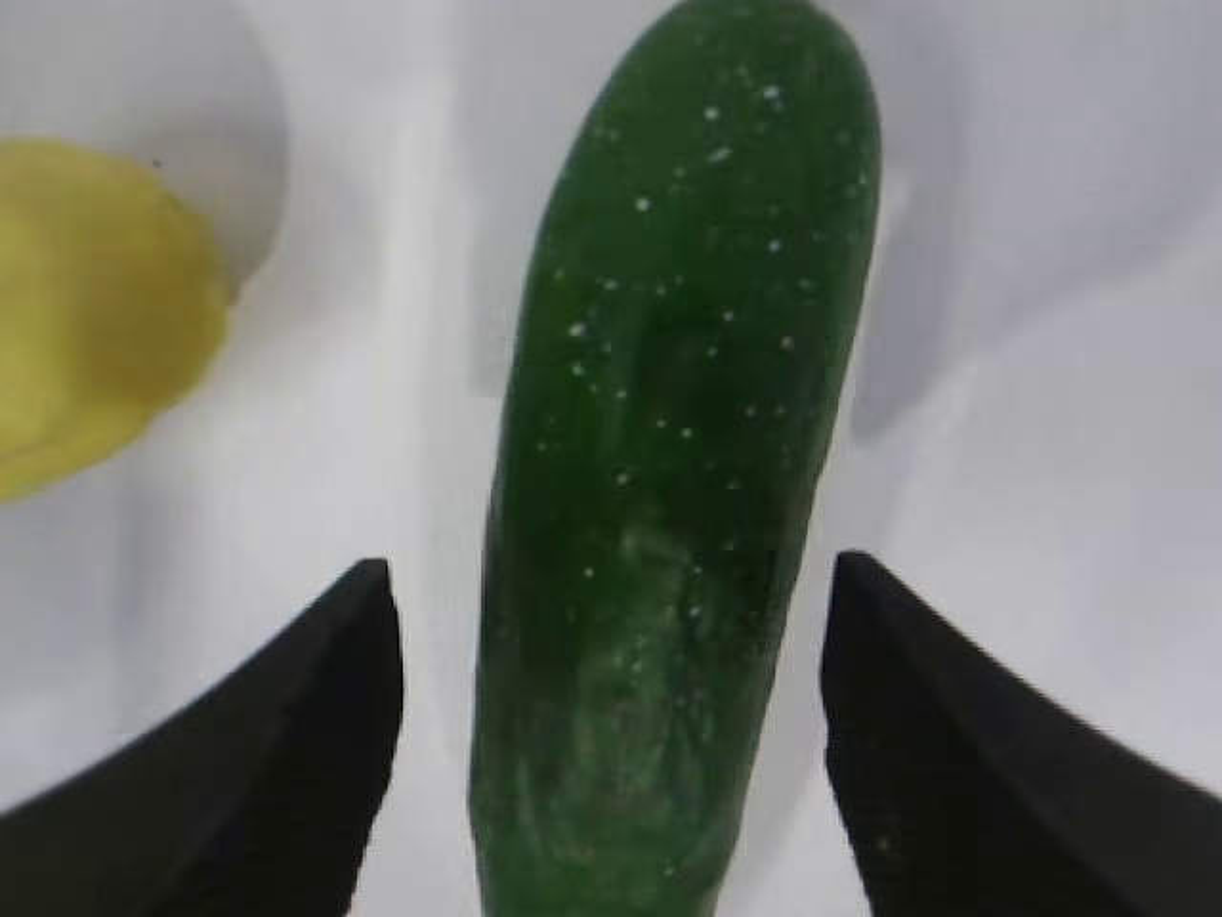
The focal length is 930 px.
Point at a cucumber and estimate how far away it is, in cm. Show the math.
Location: (669, 478)
Edges: (502, 427), (814, 494)
Apparent size = √((814 − 502)² + (494 − 427)²) = 319 px
Actual size ≈ 4.2 cm
Distance = focal length × actual size / apparent size = 930 × 4.2 / 319 = 12.2 cm
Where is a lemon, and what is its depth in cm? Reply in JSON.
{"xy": [84, 314], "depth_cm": 11.7}
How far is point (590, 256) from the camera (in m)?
0.113
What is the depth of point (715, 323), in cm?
11.0
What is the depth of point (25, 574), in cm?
17.6
